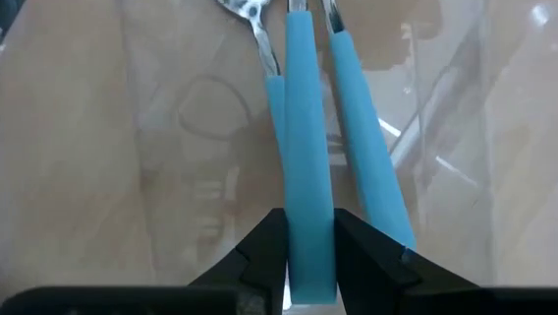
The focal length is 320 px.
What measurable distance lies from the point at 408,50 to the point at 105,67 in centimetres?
12.9

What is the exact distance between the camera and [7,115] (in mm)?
138

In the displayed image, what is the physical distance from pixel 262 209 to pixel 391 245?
2.74 inches

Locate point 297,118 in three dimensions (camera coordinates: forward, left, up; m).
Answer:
(0.100, -0.006, 0.012)

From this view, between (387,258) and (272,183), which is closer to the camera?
(387,258)

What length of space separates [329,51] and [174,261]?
111 mm

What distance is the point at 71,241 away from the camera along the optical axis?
5.47 inches

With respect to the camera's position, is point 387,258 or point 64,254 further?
point 64,254

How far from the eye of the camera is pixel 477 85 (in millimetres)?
133

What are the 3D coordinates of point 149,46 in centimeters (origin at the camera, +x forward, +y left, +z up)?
(13.6, 5.5, 4.7)

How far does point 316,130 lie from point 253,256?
1.79 inches

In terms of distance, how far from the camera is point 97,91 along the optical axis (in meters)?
0.137

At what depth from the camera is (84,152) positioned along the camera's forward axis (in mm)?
138

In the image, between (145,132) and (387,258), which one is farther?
(145,132)

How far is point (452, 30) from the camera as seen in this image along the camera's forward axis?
133 mm

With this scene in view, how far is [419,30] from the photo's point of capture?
0.133 meters

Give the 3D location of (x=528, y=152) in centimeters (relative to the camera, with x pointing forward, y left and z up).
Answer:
(13.3, -10.5, 0.2)

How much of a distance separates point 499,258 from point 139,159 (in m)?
0.161

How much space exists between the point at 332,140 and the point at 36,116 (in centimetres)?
13.0

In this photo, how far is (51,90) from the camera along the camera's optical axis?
138 millimetres

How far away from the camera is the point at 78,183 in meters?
0.138
